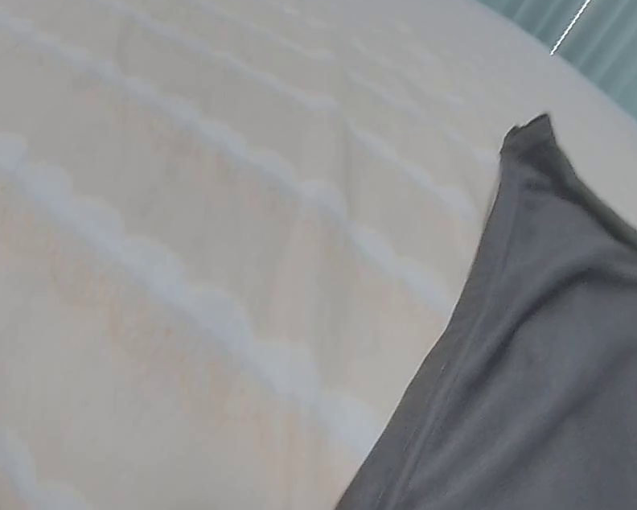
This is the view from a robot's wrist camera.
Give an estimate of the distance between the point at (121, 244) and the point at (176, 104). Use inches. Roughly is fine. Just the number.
4
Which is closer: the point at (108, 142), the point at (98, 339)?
point at (98, 339)
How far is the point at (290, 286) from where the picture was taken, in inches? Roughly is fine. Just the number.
6
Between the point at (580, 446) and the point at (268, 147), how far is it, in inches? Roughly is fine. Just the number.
8
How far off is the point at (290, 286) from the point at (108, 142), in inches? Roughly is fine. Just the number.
4
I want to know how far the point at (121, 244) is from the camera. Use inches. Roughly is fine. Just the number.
5
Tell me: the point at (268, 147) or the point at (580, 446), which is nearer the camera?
point at (580, 446)
